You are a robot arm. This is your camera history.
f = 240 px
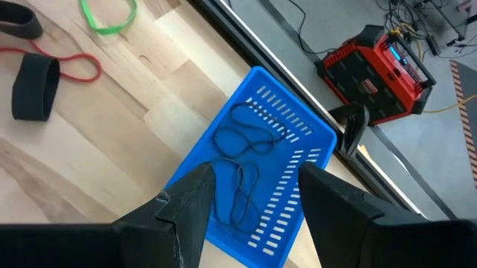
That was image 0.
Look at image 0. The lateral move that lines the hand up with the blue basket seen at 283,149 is 0.04 meters right.
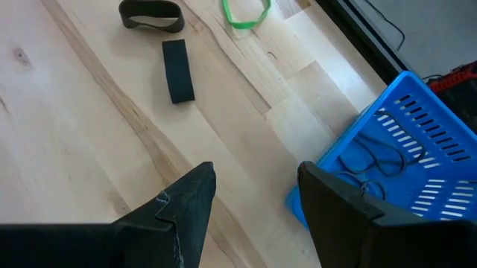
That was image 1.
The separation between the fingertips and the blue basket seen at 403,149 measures 0.20 meters.
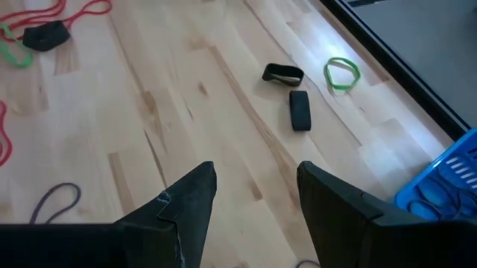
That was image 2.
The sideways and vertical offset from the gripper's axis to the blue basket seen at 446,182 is 0.24 meters right and 0.10 meters down.
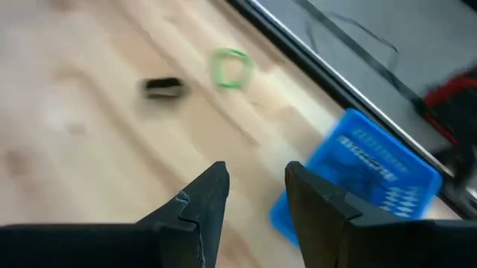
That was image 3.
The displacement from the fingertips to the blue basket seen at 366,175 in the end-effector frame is 0.15 meters right, 0.10 meters down and 0.16 meters forward.
